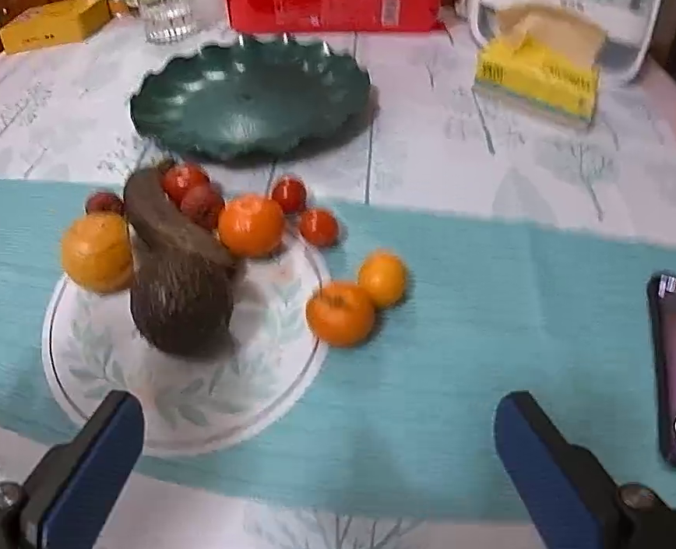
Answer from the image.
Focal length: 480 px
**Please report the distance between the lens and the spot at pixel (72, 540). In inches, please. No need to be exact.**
Approx. 3 in

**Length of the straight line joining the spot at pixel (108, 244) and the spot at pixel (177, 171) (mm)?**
Approx. 93 mm

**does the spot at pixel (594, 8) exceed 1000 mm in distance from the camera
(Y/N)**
N

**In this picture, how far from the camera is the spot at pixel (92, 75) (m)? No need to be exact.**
Approx. 0.52 m

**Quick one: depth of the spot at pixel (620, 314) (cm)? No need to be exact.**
Approx. 30 cm

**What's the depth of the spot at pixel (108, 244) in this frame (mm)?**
Approx. 283 mm

